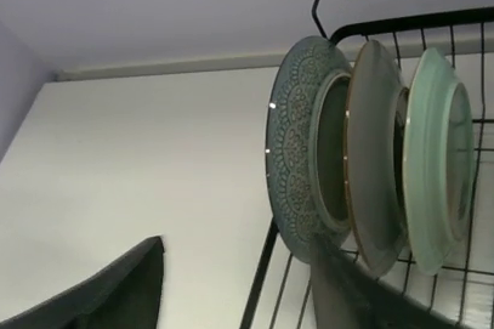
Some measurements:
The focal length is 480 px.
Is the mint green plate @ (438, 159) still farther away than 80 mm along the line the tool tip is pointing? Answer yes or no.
Yes.

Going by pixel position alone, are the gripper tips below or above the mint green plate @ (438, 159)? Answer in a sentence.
The gripper tips appear below the mint green plate @ (438, 159) in the camera image.

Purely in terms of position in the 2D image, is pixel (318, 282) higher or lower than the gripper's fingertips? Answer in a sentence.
Pixel (318, 282) is lower in the 2D image.

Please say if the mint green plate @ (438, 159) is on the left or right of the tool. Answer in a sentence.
Relative to the end effector, the mint green plate @ (438, 159) falls on the right.

